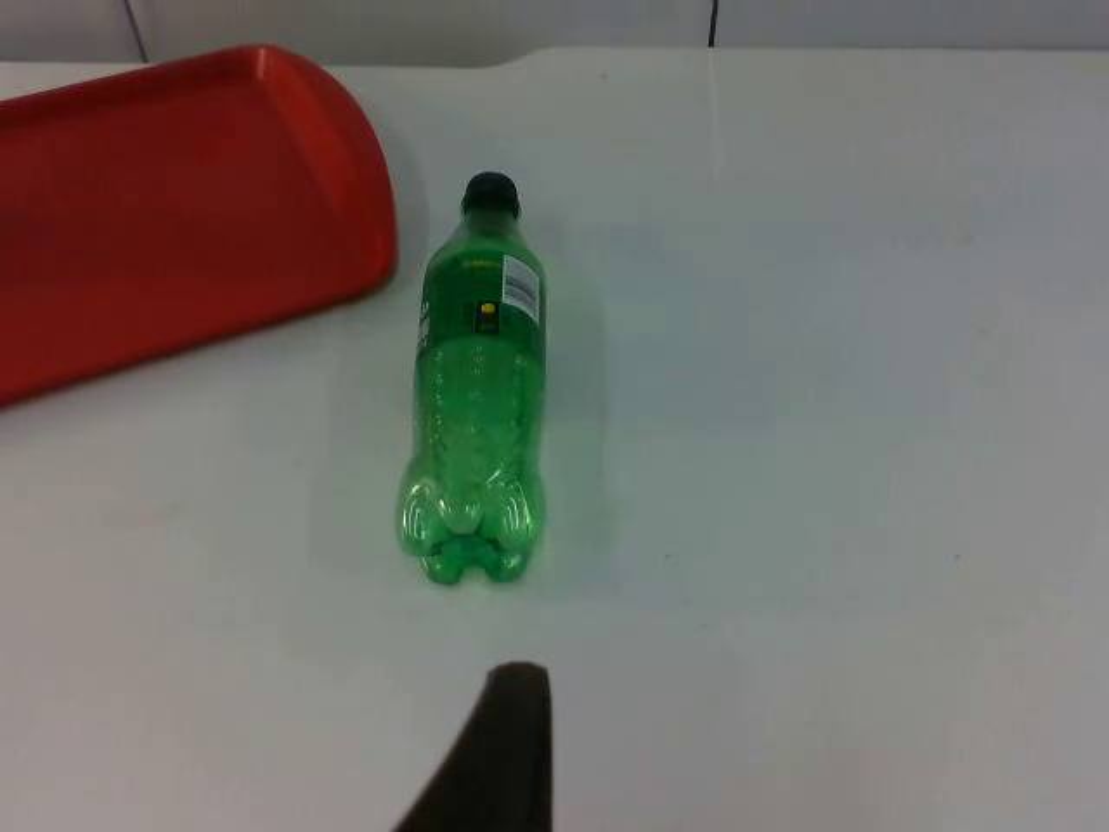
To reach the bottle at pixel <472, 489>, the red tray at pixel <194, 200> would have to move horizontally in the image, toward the right.
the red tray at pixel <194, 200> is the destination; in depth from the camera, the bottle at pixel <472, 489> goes farther
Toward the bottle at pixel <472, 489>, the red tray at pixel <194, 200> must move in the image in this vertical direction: down.
